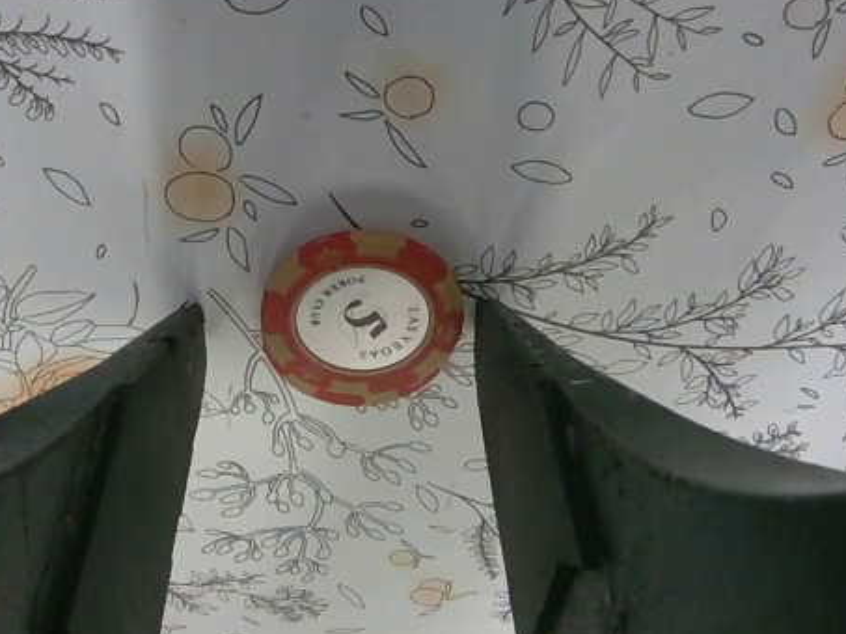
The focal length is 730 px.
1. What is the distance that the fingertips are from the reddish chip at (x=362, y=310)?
10 millimetres.
